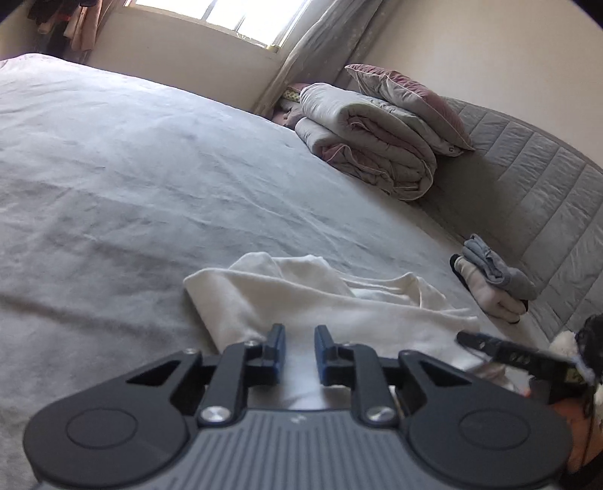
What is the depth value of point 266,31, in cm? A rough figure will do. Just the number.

170

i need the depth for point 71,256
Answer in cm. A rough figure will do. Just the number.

13

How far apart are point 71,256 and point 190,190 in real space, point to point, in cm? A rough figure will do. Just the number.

16

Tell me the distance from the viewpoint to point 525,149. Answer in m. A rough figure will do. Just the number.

0.78

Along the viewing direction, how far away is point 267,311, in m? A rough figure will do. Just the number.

0.17

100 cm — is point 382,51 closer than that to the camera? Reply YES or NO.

NO

